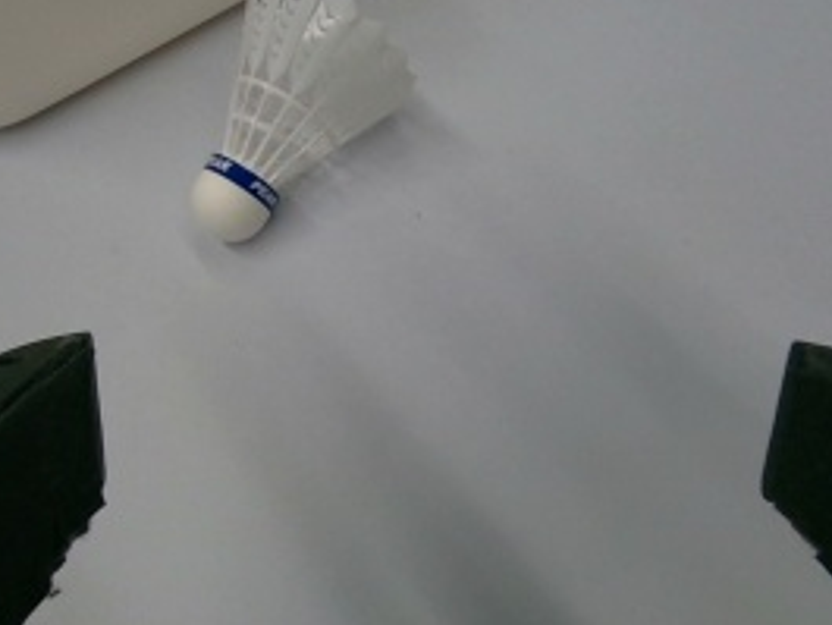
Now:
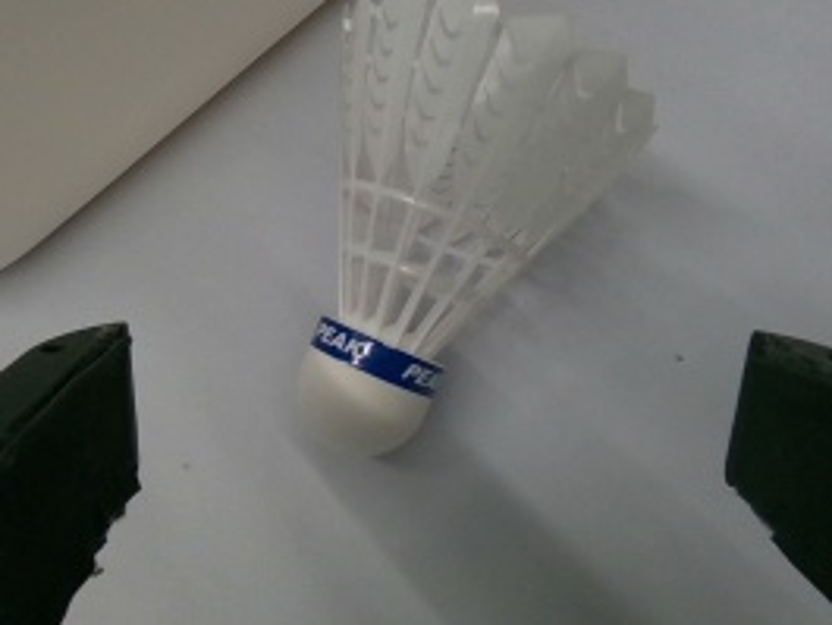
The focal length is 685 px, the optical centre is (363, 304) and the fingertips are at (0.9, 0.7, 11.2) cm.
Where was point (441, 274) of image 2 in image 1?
[280, 134]
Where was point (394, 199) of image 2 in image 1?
[257, 85]
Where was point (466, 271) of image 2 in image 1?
[295, 135]
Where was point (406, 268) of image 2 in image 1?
[260, 124]
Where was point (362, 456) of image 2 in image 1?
[223, 242]
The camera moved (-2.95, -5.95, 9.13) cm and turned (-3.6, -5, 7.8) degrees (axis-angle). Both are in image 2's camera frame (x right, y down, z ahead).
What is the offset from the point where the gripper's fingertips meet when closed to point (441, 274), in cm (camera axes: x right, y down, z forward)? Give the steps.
Match in image 1: (280, 134)
Lens distortion: small
Corrected for the turn = (280, 134) rotated by (3.6, 5, -7.8) degrees = (314, 98)
Parallax in y = 98 - 274 = -176 px
Pixels from centre = 98 - 304 = -206 px
Depth = (focal length * move down - pixels from centre * move ahead) / parallax = (685 * (-5.95) - (-206) * 9.13) / (-176) = (-4075.75 - (-1880.78)) / (-176) = -2194.97 / (-176) = 12.5 cm
Right of the camera = (x - centre x) * depth / focal length = (441 - 363) * 12.5 / 685 = 1.4 cm
Down from the camera = (y - centre y) * depth / focal length = (274 - 304) * 12.5 / 685 = -0.5 cm
Offset = (right, down, depth) - fingertips = (1.4, -0.5, 12.5) - (0.9, 0.7, 11.2) = (0.5, -1.2, 1.3) cm
Between the fingers? no
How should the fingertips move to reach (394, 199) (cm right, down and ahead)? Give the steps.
Match in image 1: (257, 85)
Lens distortion: small
Corrected for the turn = (257, 85) rotated by (3.6, 5, -7.8) degrees = (284, 52)
Parallax in y = 52 - 199 = -147 px
Pixels from centre = 52 - 304 = -252 px
Depth = (focal length * move down - pixels from centre * move ahead) / parallax = (685 * (-5.95) - (-252) * 9.13) / (-147) = (-4075.75 - (-2300.76)) / (-147) = -1774.99 / (-147) = 12.1 cm
Right of the camera = (x - centre x) * depth / focal length = (394 - 363) * 12.1 / 685 = 0.5 cm
Down from the camera = (y - centre y) * depth / focal length = (199 - 304) * 12.1 / 685 = -1.9 cm
Offset = (right, down, depth) - fingertips = (0.5, -1.9, 12.1) - (0.9, 0.7, 11.2) = (-0.4, -2.6, 0.9) cm
Between the fingers? no
